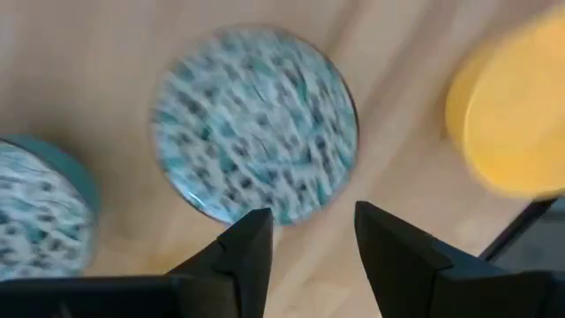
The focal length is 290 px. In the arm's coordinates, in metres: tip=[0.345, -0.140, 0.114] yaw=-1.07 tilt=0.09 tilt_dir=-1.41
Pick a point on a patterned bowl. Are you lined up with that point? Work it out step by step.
Patterned bowl: pixel (274, 88)
Spot straight below the gripper: (285, 129)
Gap right in the picture ~ -0.011 m
Gap up in the picture ~ 0.037 m
Picture right, in the arm's axes = (cos(yaw), sin(yaw)) = (cos(-1.07), sin(-1.07)) = (0.480, -0.877)
Picture up, in the arm's axes = (-sin(yaw), cos(yaw)) = (0.877, 0.480)
Move = gap right * picture right + gap up * picture up = -0.011 * (0.480, -0.877) + 0.037 * (0.877, 0.480) = (0.027, 0.027) m
Goal = tip + move = (0.345, -0.140) + (0.027, 0.027) = (0.372, -0.113) m
Distance to move = sqrt(0.027**2 + 0.027**2) = 0.038 m
Lined up (within 0.02 m)? 0.038 >= 0.02, so no
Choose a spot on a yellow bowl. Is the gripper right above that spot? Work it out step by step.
Yellow bowl: pixel (505, 111)
Spot straight below the gripper: (285, 129)
Gap right in the picture ~ 0.165 m
Gap up in the picture ~ 0.014 m
Picture right, in the arm's axes = (cos(yaw), sin(yaw)) = (cos(-1.07), sin(-1.07)) = (0.480, -0.877)
Picture up, in the arm's axes = (-sin(yaw), cos(yaw)) = (0.877, 0.480)
Move = gap right * picture right + gap up * picture up = 0.165 * (0.480, -0.877) + 0.014 * (0.877, 0.480) = (0.091, -0.138) m
Goal = tip + move = (0.345, -0.140) + (0.091, -0.138) = (0.436, -0.278) m
Distance to move = sqrt(0.091**2 + (-0.138)**2) = 0.165 m
Lined up (within 0.02 m)? 0.165 >= 0.02, so no
